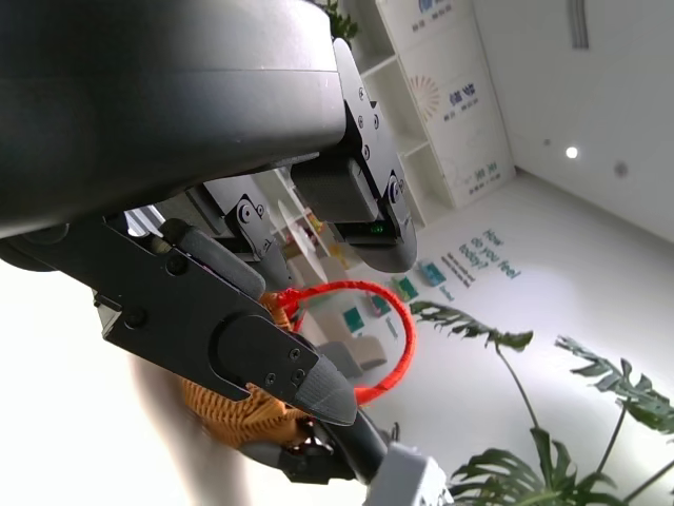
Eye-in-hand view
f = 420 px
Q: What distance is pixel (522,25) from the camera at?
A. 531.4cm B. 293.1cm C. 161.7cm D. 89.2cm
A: B
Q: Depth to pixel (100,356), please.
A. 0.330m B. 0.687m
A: A
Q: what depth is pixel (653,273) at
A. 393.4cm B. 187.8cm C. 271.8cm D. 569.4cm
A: C
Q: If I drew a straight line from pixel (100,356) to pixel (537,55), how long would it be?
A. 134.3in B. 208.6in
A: A
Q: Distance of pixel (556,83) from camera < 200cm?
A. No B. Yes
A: A
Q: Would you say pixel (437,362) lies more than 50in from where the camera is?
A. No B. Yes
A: B
